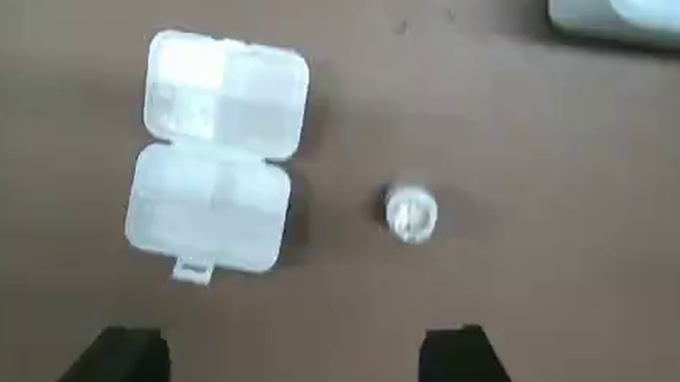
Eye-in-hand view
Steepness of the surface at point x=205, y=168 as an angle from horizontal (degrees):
1
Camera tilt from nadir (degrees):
12
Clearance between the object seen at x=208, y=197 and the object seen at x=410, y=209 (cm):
6.6
